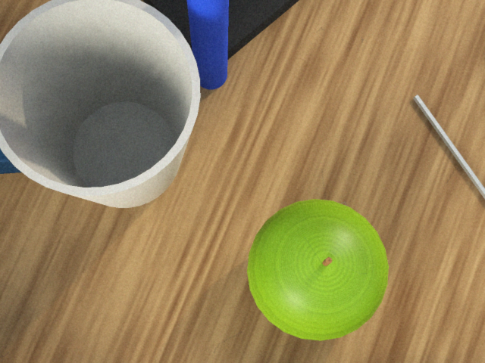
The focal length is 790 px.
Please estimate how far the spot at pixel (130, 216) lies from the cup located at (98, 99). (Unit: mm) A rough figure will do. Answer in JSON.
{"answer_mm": 58}
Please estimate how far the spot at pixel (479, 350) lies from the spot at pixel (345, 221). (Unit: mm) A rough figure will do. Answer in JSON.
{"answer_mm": 101}
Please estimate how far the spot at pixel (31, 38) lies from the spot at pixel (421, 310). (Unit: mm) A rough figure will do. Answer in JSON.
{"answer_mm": 212}
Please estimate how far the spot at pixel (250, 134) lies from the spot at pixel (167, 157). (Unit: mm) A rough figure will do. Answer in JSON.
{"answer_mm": 107}
